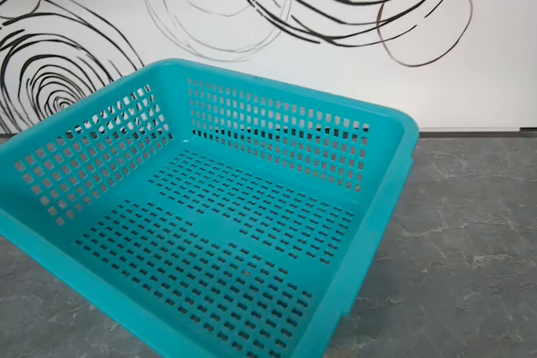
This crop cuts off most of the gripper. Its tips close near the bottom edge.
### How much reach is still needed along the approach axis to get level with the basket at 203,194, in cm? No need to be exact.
Roughly 28 cm ahead of the tips.

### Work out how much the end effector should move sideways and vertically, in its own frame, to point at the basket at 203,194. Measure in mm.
The gripper should go 120 mm left and 150 mm down.

